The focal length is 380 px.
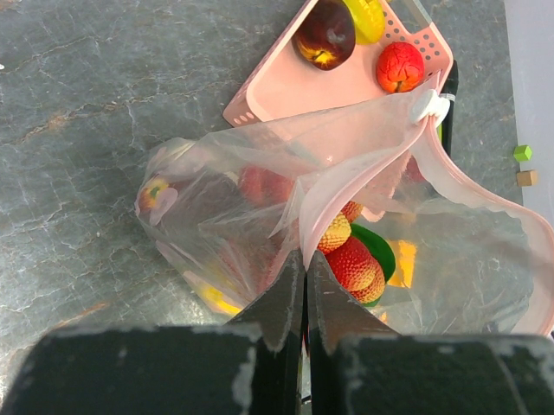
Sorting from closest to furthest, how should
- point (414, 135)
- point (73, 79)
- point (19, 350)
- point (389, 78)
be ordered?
point (414, 135) < point (19, 350) < point (73, 79) < point (389, 78)

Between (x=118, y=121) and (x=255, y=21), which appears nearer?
(x=118, y=121)

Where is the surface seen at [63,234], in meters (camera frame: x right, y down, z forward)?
(-0.185, 0.024, 0.343)

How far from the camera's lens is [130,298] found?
367mm

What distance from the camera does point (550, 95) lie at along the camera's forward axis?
73.0 centimetres

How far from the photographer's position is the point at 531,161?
2.527ft

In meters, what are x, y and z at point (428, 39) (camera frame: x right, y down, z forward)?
(0.213, -0.236, 0.504)

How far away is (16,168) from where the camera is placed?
329mm

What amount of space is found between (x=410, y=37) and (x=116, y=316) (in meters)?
0.505

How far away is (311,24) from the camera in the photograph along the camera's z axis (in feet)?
1.393

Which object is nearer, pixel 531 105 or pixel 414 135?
pixel 414 135

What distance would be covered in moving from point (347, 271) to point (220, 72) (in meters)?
0.286

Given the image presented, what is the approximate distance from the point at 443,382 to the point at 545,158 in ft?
3.017

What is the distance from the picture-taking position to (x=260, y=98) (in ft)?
1.452

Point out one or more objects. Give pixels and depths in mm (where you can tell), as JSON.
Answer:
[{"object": "white slider", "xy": [430, 105], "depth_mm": 146}, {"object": "basket", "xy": [285, 86], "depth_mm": 460}, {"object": "red fruit", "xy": [399, 67], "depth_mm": 504}, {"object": "pink zipper", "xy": [544, 259]}, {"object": "apple", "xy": [325, 33], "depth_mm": 428}]

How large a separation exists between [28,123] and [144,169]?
3.84 inches

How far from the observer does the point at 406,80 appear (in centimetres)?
51.2

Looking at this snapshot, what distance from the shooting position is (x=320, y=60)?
453mm
